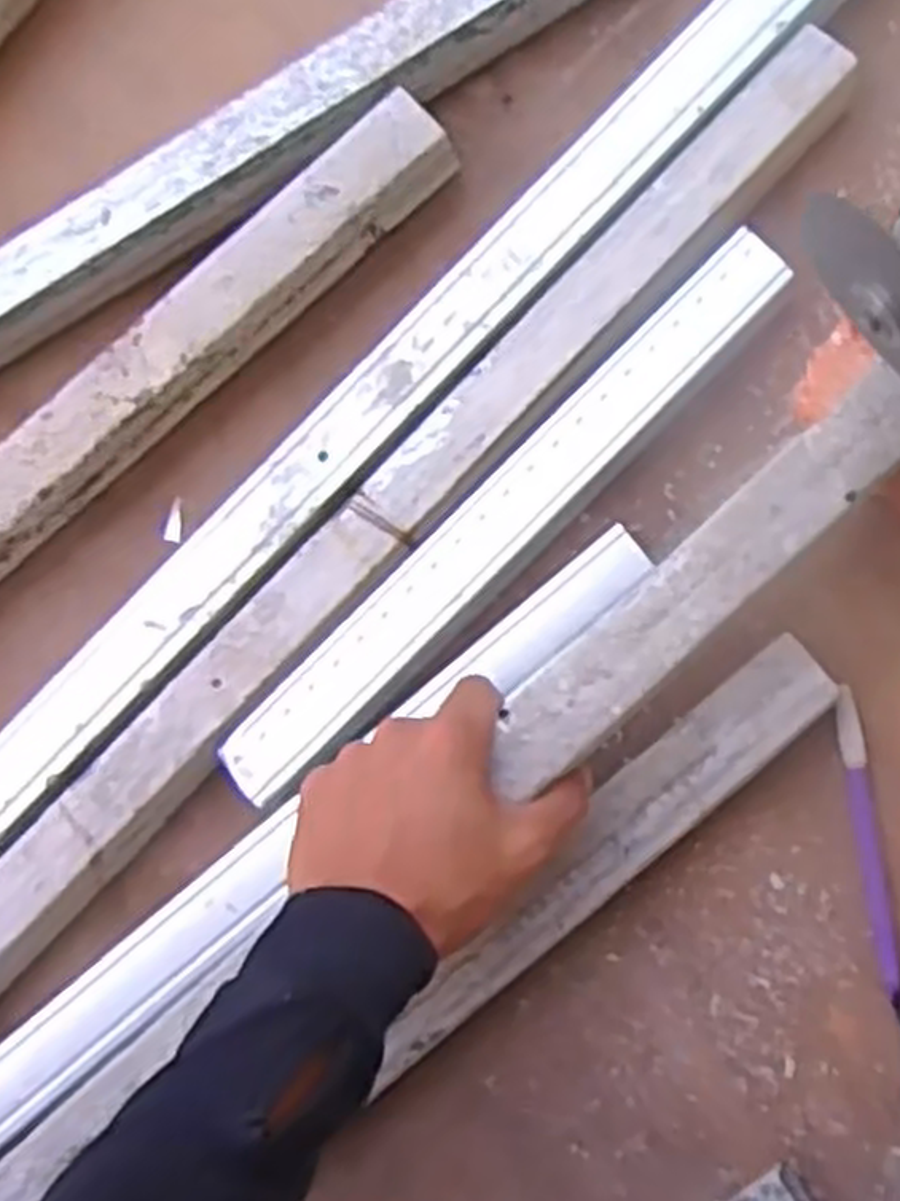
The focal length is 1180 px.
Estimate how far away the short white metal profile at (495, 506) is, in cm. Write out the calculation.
Edges: (237, 792), (774, 256)
Actual size ≈ 35.0 cm
Size in pixels = sqrt((774 - 237)^2 + (792 - 256)^2) = 759 px
Depth = focal length * actual size / size in pixels = 1180 * 35.0 / 759 = 54.4 cm
